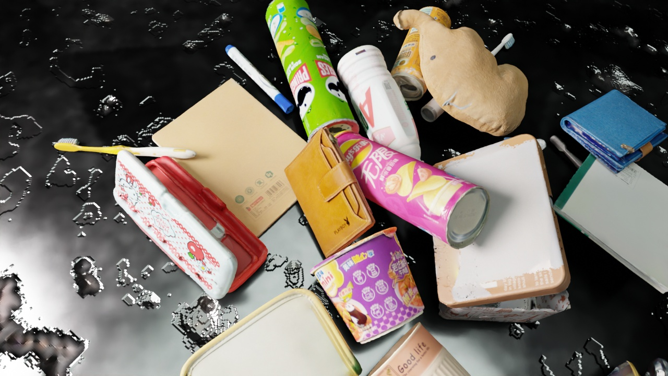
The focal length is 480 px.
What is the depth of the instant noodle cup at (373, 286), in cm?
53.9
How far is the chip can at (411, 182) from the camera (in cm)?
55.6
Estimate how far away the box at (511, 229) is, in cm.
54.2
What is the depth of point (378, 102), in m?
0.621
